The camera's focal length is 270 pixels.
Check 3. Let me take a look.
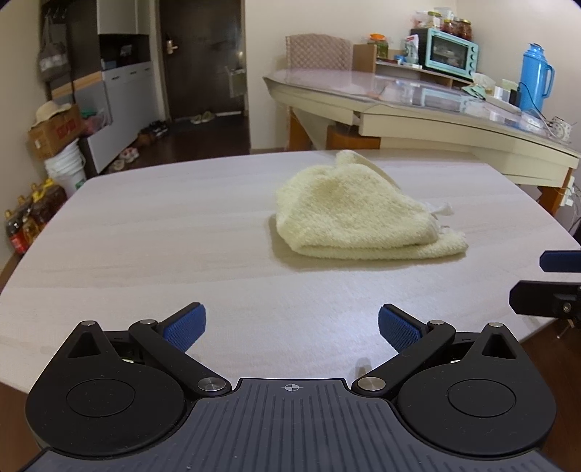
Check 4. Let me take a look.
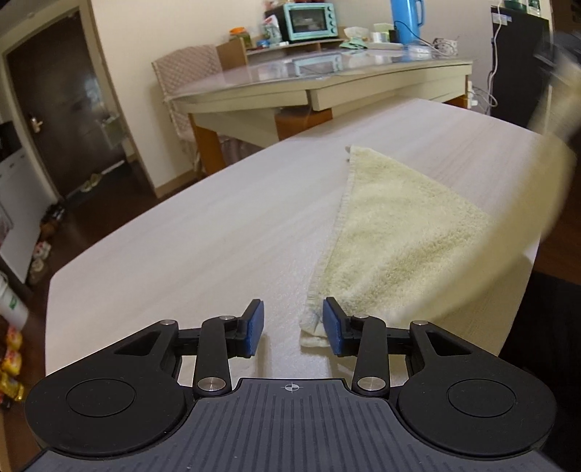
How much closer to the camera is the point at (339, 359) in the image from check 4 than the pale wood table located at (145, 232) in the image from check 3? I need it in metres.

0.118 m

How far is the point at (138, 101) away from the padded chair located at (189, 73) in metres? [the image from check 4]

0.371 m

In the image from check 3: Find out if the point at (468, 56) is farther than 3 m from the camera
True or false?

False

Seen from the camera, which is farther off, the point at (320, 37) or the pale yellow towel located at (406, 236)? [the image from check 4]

The point at (320, 37)

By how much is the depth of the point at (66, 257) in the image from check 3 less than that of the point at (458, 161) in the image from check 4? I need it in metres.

0.061 m

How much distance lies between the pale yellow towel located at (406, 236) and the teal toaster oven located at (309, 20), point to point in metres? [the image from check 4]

1.961 m

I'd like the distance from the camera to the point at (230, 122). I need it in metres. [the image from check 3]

2.784 m

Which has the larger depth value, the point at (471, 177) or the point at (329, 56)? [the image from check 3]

The point at (329, 56)

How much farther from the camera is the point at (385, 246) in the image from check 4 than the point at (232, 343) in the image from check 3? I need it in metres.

0.036 m

